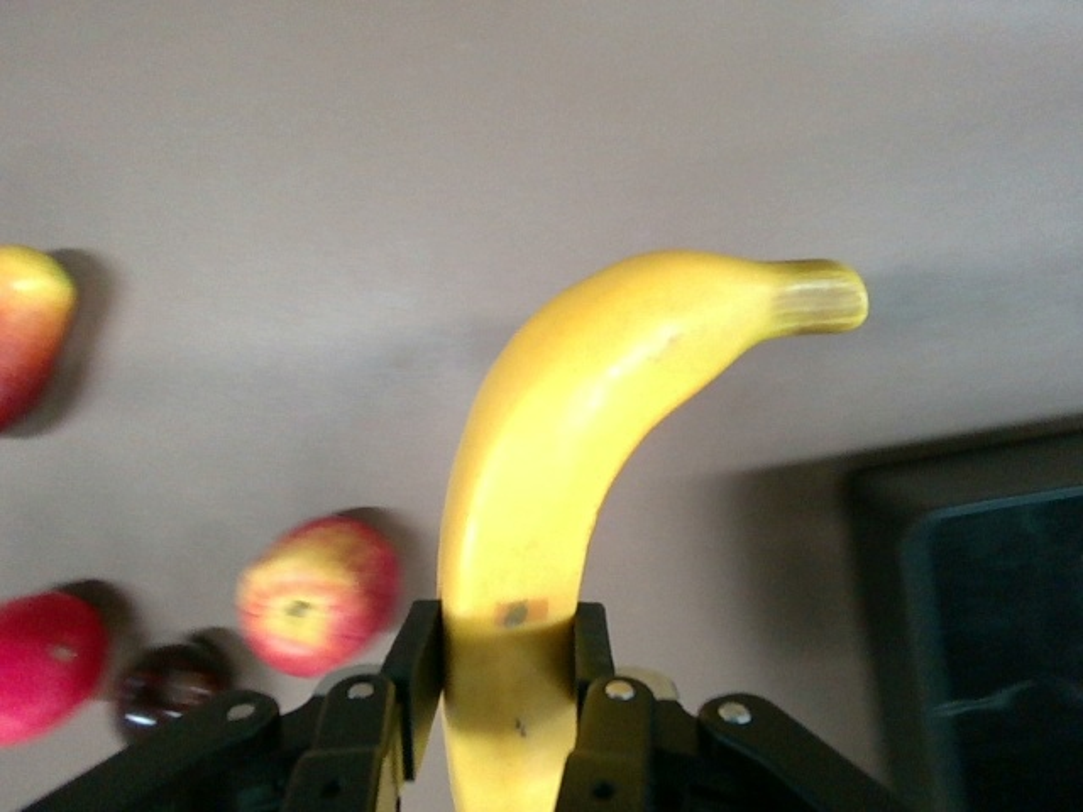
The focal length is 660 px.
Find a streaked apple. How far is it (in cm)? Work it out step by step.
Position in the image: (317, 592)
Edges: (273, 543), (366, 646)
Size in pixels = √((366 − 273)² + (646 − 543)²) = 139 px
Physical size ≈ 6.7 cm
Depth = focal length × physical size / size in pixels = 660 × 6.7 / 139 = 31.8 cm
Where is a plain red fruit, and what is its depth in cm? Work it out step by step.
Position in the image: (43, 663)
Edges: (54, 591), (54, 724)
Size in pixels = 724 − 591 = 133 px
Physical size ≈ 6.9 cm
Depth = focal length × physical size / size in pixels = 660 × 6.9 / 133 = 34.2 cm
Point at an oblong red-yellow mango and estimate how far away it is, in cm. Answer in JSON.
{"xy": [26, 322], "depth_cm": 32.7}
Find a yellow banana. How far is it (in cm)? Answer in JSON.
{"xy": [576, 423], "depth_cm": 14.2}
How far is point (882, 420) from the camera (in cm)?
32.7
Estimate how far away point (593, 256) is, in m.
0.33
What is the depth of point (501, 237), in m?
0.33
